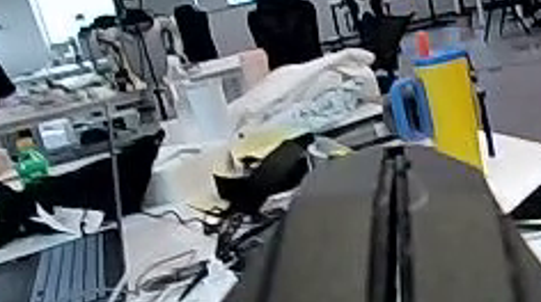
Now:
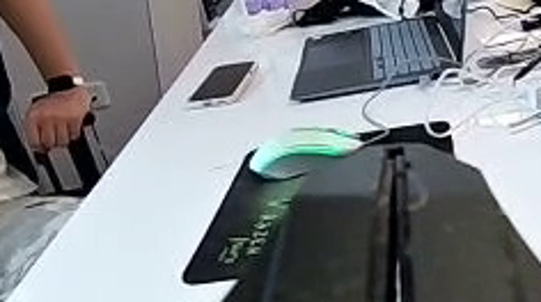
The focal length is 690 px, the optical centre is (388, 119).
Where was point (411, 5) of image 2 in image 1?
[94, 218]
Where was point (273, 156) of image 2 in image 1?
out of view
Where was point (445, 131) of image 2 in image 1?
out of view
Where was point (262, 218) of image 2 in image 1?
out of view
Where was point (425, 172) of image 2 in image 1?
on the gripper
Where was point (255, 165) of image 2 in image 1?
out of view
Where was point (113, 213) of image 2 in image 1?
out of view
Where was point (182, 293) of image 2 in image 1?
out of view
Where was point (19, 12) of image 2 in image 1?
out of view
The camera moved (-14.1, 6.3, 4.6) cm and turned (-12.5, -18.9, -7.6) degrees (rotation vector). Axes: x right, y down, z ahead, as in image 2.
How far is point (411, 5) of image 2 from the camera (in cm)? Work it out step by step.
In image 1: (94, 218)
Lens distortion: small
Corrected for the turn = (94, 218) rotated by (12.5, 18.9, 7.6) degrees = (338, 42)
Disparity in x = 338 - 411 = -73 px
Pixels from centre = 338 - 388 = -50 px
Depth = (focal length × move right - pixels from centre × move ahead) / disparity = (690 × (-14.1) - (-50) × 4.6) / (-73) = (-9729 - (-230)) / (-73) = -9499 / (-73) = 130.1 cm
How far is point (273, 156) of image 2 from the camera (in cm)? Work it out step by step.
In image 1: out of view, so can't triangulate
Depth ≈ 73.6 cm
